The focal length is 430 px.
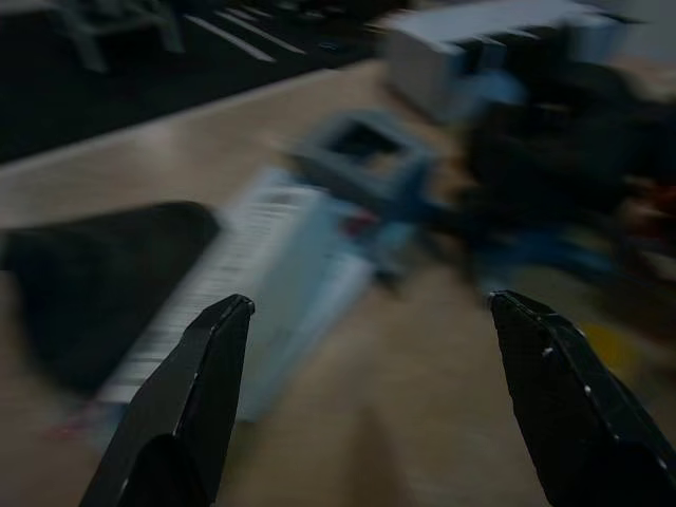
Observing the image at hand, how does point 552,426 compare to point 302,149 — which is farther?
point 302,149

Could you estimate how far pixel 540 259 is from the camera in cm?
22.0

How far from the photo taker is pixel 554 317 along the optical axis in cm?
8.6

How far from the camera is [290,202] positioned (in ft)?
0.708

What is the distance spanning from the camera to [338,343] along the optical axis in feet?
0.644

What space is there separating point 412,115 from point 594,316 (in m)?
0.217

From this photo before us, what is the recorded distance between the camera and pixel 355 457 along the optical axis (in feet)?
0.526

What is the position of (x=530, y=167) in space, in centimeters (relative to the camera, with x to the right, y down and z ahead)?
(8.1, -3.6, 18.6)

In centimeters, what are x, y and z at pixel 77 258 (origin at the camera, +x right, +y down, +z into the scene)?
(-12.5, 0.3, 20.3)

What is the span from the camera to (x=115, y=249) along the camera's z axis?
0.212m

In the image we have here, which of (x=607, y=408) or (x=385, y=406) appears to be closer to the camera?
(x=607, y=408)

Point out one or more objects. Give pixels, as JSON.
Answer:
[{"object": "white tube", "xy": [242, 286]}]

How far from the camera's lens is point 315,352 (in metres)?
0.193

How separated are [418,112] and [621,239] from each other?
7.42 inches

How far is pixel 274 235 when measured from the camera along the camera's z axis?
7.82 inches

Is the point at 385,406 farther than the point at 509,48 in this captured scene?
No

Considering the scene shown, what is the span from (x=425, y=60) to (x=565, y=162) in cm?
19.4

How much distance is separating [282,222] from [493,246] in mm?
108
